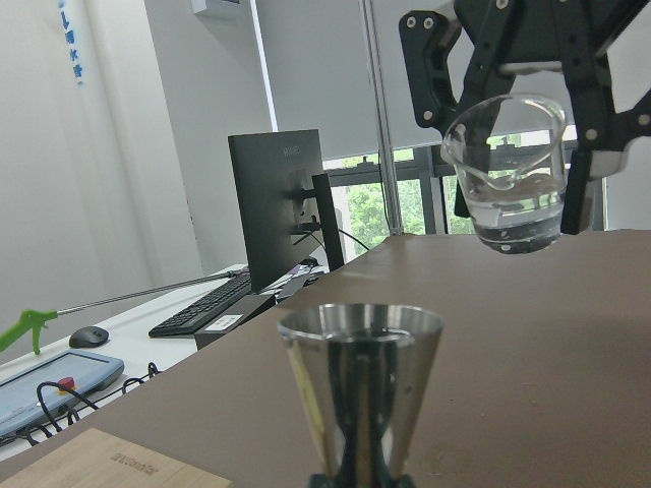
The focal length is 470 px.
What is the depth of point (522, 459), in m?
0.43
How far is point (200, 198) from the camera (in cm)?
248.4
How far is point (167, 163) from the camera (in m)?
2.40
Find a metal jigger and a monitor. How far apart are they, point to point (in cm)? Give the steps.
Metal jigger: pixel (360, 358), depth ≈ 11.0 cm
Monitor: pixel (281, 180), depth ≈ 109.4 cm
Offset in the image plane ≈ 21.1 cm
Depth offset = 109.4 - 11.0 = 98.4 cm
Straight-line distance = √(offset in the image plane² + depth offset²) = √(21.1² + 98.4²) = 100.6 cm
